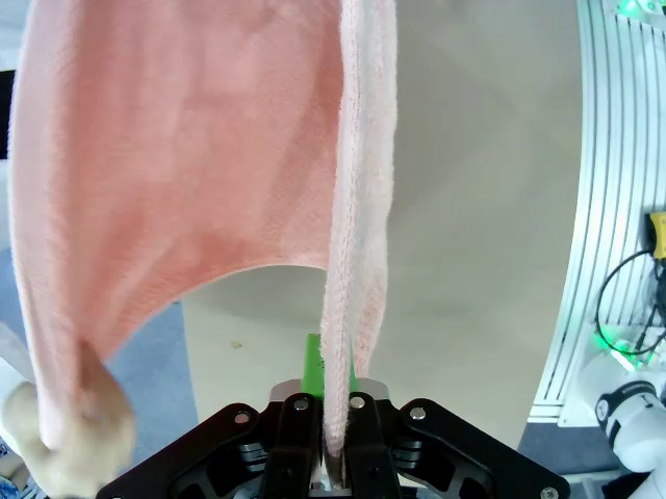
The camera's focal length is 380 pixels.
**Question:** From this vantage point, how far off is pixel (562, 265)?
**Answer:** Approximately 0.458 m.

**Question:** Which one is more in the foreground, pixel (469, 211) or pixel (639, 320)?
**Answer:** Pixel (469, 211).

**Question:** Give the 3D distance separating pixel (408, 281) and pixel (142, 409).
**Answer:** Approximately 2.131 m.

**Question:** Tell me the distance from the viewpoint to pixel (142, 409).
**Answer:** Approximately 1.972 m.

**Question:** Calculate the distance from pixel (635, 110) to pixel (630, 100).
**Answer:** Approximately 0.021 m.

**Question:** What's the depth of pixel (408, 281) in this frame?
**Answer:** Approximately 0.512 m.

